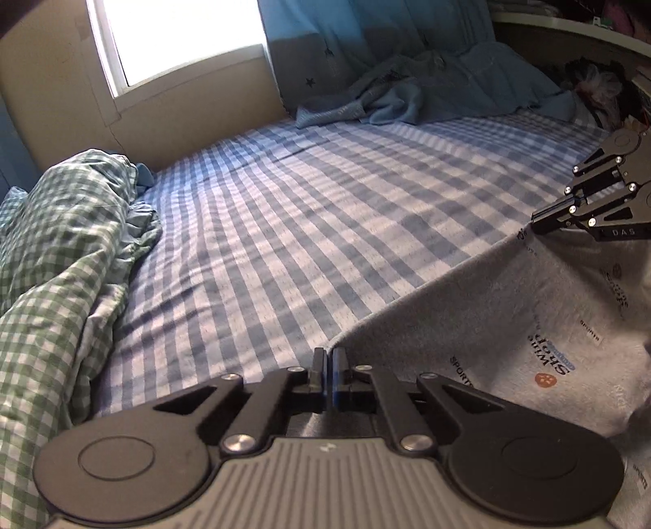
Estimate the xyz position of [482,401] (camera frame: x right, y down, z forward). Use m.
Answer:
(0.046, 0.036, 0.076)

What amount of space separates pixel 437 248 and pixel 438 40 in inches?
44.68

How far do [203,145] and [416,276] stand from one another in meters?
0.82

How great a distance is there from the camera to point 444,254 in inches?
11.58

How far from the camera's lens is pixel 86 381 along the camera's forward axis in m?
0.21

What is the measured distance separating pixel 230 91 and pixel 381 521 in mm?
989

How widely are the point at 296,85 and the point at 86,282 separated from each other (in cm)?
85.4

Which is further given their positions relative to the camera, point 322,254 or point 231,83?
point 231,83

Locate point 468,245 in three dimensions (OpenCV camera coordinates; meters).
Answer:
(0.149, -0.039, 0.297)

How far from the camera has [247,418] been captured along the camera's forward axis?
2.70 inches

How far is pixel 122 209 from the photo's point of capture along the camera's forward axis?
0.38 metres

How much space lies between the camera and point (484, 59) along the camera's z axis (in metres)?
0.74

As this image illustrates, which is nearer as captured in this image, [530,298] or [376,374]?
[376,374]

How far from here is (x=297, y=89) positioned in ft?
2.70

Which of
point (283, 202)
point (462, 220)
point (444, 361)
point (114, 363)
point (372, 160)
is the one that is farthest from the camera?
point (372, 160)

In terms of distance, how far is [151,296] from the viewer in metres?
0.33

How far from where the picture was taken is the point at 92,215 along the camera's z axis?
0.31 m

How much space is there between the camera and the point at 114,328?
0.29m

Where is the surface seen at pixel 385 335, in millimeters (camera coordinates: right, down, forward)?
(32, 30, 168)

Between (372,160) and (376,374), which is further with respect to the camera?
(372,160)

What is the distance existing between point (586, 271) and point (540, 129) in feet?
2.02

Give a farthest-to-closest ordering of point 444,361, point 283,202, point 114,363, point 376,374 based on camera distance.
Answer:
point 283,202
point 114,363
point 444,361
point 376,374

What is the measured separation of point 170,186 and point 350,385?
695 mm
